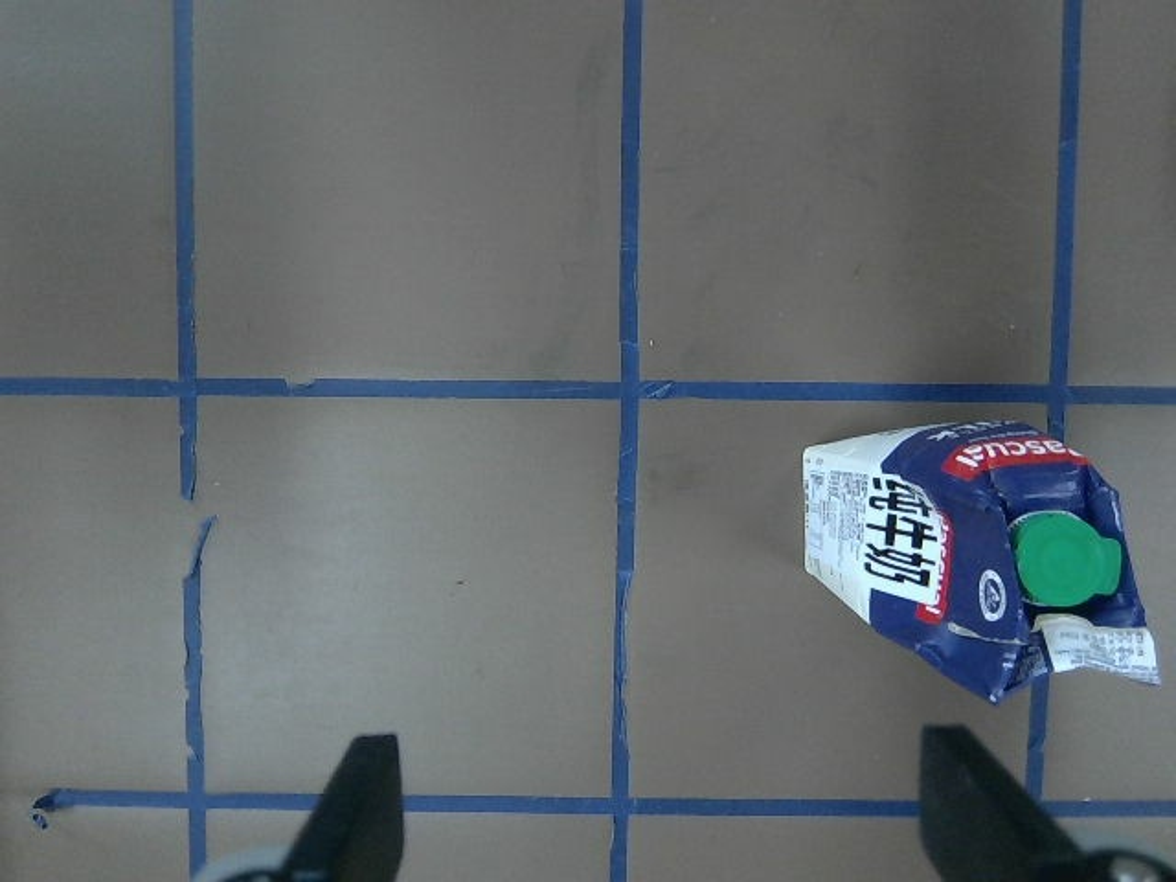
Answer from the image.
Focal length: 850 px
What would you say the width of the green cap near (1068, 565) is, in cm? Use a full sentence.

Width-wise, the green cap near (1068, 565) comes in at 3.5 centimeters.

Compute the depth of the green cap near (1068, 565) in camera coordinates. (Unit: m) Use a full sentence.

The green cap near (1068, 565) is at a depth of 0.287 meters.

